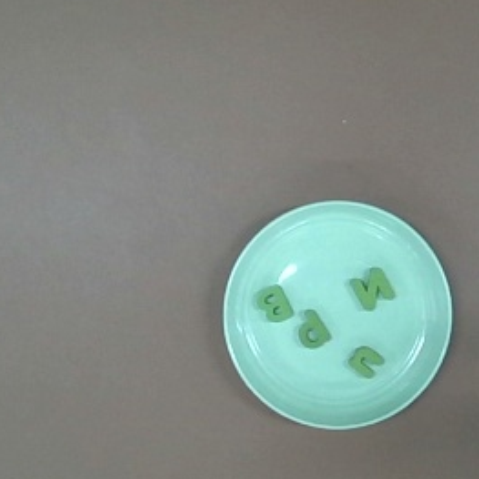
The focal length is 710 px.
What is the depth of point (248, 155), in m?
0.642
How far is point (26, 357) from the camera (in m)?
0.639
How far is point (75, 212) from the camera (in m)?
0.640
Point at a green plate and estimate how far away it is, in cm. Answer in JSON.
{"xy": [339, 294], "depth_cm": 64.0}
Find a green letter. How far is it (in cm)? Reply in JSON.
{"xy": [376, 288], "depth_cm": 63.7}
